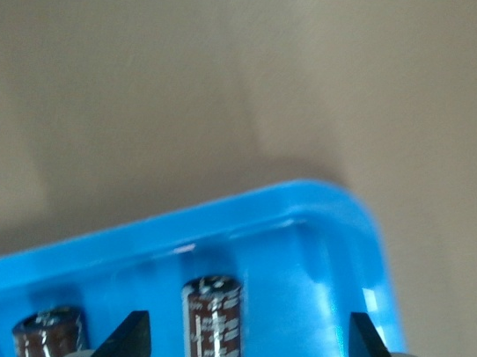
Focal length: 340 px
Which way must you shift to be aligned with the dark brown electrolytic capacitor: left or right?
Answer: Left.
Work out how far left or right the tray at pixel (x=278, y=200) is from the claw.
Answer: 0.5 inches to the right.
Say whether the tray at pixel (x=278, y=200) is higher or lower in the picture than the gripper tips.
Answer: Higher.
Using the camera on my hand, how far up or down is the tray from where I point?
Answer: 2.5 inches up.
